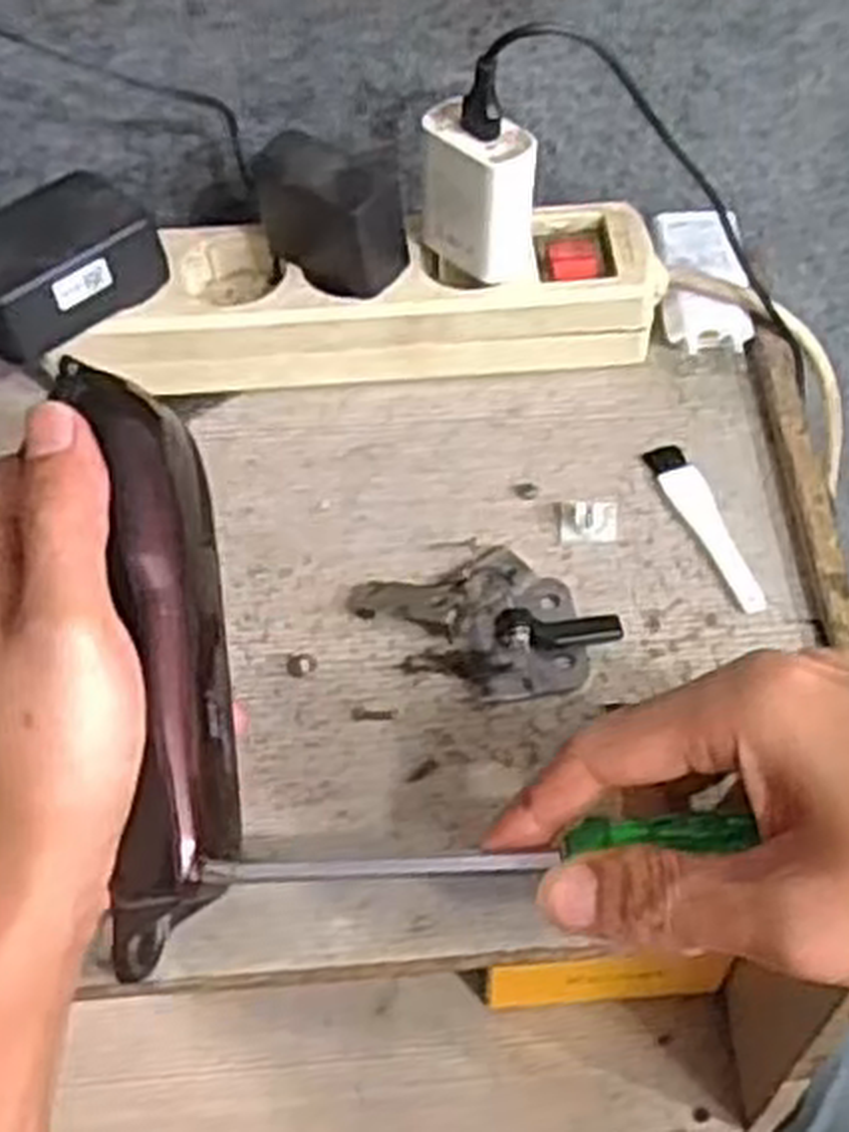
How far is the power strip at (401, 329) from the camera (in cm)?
48.6
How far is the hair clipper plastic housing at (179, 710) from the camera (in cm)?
35.5
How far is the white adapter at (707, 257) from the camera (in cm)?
51.0
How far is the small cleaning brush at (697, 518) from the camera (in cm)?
45.4
